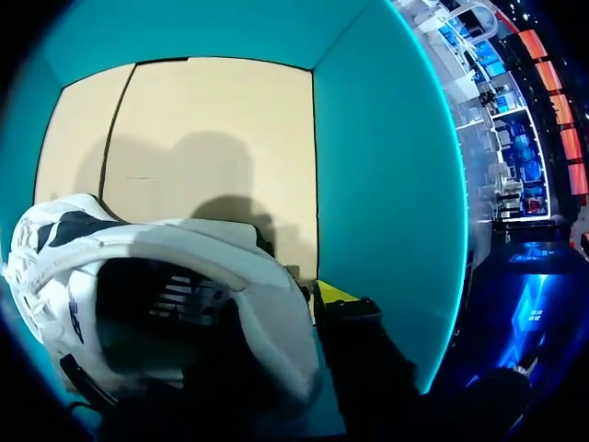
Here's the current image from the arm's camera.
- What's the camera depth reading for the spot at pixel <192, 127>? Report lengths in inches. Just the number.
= 5.6
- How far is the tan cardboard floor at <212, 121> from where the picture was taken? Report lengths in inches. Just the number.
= 5.8
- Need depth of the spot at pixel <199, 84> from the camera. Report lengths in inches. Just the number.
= 5.6
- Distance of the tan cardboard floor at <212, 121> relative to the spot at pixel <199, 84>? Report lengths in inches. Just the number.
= 1.9
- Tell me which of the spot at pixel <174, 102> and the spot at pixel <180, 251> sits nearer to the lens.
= spot at pixel <180, 251>
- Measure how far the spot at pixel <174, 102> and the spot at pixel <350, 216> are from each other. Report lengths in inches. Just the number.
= 7.3
